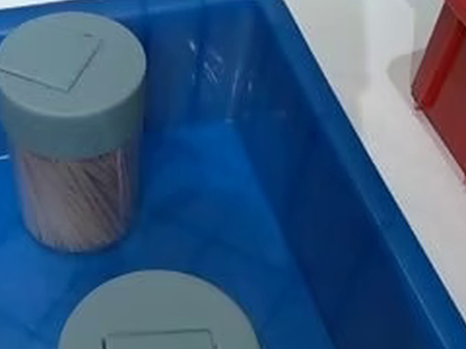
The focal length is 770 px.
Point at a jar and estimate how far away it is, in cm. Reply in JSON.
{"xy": [72, 66], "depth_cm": 23.8}
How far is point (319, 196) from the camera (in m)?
0.258
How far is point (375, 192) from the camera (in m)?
0.229
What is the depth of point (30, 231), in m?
0.292
